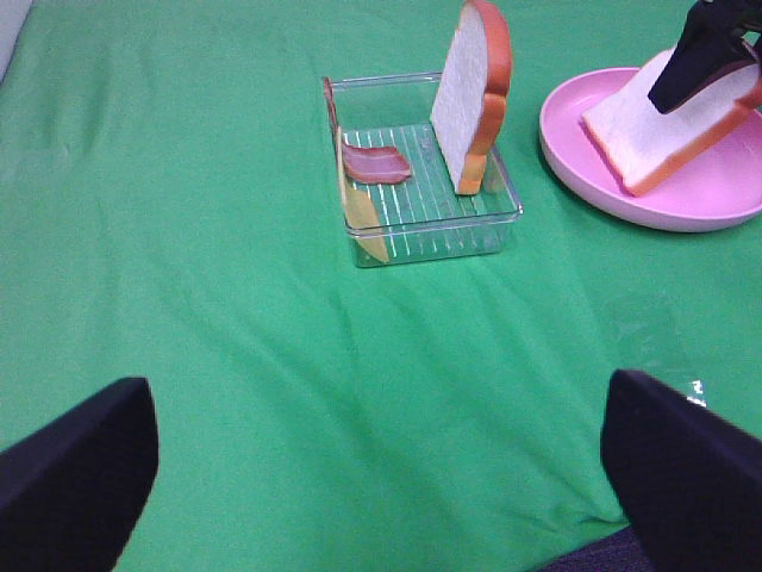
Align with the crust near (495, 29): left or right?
right
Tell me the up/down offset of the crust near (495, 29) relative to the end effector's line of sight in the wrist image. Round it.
up by 3 inches
